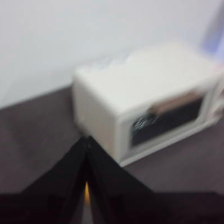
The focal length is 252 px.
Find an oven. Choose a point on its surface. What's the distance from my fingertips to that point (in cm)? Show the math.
Where the fingertips would meet: pixel (87, 154), depth ~ 12.3 cm
Oven: pixel (148, 87), depth ~ 57.3 cm
Ahead = object depth - fingertip depth = 57.3 - 12.3 = 45.0 cm
Right of the fingertips ~ 14.0 cm
Down from the fingertips ~ -4.2 cm
Total distance = sqrt(ahead**2 + right**2 + down**2) = sqrt(45.0**2 + 14.0**2 + (-4.2)**2) = 47.3 cm
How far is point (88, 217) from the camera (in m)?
0.532
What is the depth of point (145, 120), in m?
0.559
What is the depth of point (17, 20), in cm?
71.8
